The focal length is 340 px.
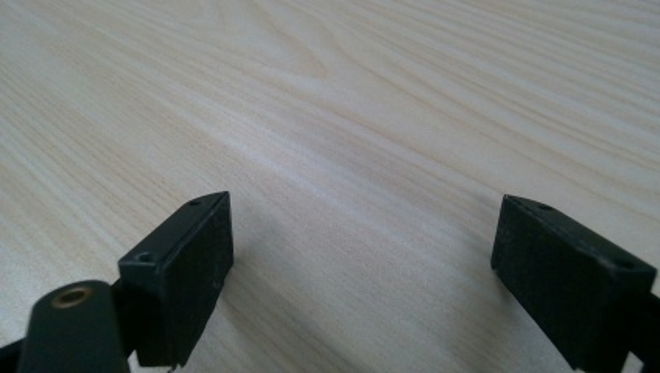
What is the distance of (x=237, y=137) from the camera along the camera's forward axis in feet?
0.412

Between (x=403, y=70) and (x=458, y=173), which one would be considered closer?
(x=458, y=173)

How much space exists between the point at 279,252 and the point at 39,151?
97mm

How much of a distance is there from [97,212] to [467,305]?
12.0 centimetres

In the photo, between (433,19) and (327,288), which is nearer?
(327,288)

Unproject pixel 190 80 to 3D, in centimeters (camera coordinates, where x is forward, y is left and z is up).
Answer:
(13.9, 5.7, 4.4)

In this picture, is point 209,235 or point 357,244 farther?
point 357,244

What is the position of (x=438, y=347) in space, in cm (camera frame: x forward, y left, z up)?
(9.2, -3.0, -4.4)

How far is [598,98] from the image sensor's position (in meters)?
0.136

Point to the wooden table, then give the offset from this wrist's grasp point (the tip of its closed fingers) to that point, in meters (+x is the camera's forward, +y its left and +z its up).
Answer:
(351, 94), offset (0.024, 0.000, 0.044)

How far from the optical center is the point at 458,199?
114 millimetres

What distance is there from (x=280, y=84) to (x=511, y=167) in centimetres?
9.3

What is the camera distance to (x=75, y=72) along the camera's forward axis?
0.463ft

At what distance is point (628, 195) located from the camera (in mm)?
115

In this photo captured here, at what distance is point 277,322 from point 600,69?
16.6 centimetres

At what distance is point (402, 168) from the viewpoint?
0.119 m

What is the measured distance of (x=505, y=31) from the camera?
0.512 feet

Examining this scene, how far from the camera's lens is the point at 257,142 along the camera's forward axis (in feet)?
0.409
